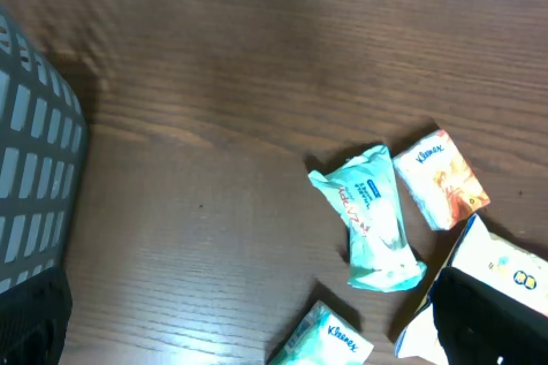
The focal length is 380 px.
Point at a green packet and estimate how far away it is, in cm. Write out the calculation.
Pixel: (357, 187)
Opposite edges: (347, 161), (396, 291)
Apparent size = sqrt((396 - 347)**2 + (291 - 161)**2) = 139 px
Actual size ~ 11.1 cm
Depth = focal length * actual size / apparent size = 380 * 11.1 / 139 = 30.3 cm
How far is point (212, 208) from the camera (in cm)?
33.7
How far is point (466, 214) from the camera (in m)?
0.32
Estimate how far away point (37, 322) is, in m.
0.08
